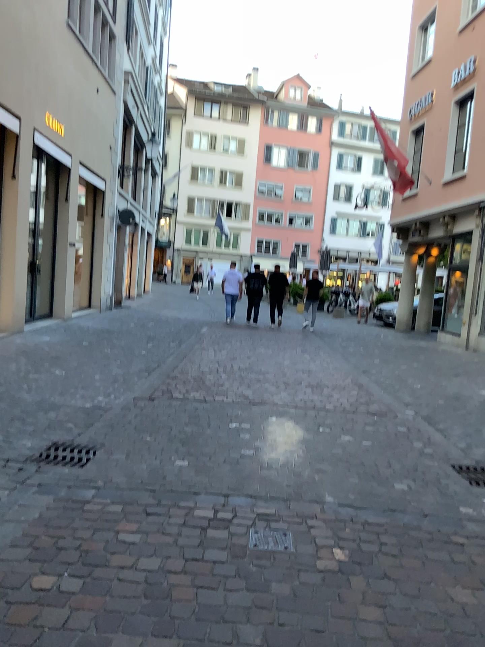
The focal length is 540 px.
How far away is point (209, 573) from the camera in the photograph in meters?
2.29

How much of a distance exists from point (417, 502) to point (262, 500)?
0.98 m

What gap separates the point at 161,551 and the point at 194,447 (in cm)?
157

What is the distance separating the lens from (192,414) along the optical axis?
4855mm

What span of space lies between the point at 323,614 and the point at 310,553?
1.60 ft

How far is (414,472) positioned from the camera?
3.87 meters

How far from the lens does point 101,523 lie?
107 inches

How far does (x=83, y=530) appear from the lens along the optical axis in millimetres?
2633

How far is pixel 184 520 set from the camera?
9.19 ft

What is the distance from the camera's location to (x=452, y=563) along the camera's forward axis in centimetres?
256

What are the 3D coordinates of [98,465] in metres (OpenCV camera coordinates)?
(-0.96, 1.00, 3.61)

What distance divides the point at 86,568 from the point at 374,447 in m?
2.68

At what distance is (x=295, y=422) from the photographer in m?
4.80

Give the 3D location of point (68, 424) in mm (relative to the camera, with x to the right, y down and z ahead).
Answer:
(-1442, 900, 4457)

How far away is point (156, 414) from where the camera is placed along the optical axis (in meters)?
4.83

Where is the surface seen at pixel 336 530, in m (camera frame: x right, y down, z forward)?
(0.49, 1.12, 2.81)
